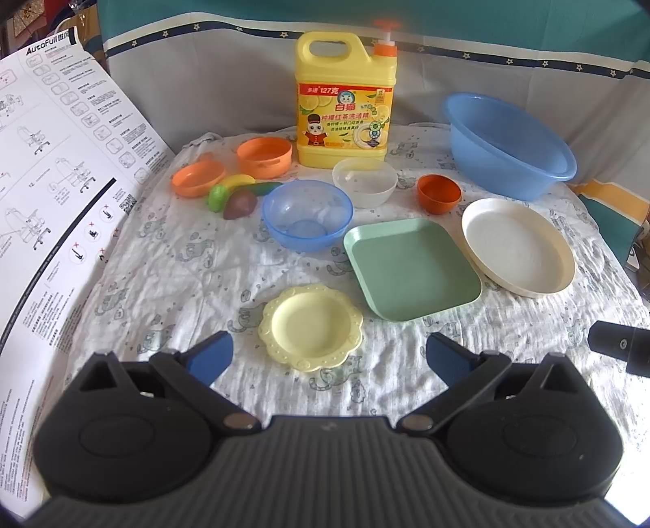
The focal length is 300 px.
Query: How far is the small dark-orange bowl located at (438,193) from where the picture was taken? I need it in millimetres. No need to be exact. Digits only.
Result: 422
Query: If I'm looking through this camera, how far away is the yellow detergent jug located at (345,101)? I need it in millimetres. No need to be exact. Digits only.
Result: 399
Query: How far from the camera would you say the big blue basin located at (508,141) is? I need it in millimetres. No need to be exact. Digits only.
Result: 537
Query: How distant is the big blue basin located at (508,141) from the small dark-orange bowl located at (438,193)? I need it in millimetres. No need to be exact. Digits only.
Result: 300
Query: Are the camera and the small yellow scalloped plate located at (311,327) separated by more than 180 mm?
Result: yes
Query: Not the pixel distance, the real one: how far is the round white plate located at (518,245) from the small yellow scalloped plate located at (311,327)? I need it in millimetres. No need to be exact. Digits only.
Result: 315
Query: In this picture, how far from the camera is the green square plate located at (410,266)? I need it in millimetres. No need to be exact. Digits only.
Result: 345
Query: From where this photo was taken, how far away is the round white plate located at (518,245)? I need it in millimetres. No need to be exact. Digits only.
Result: 373
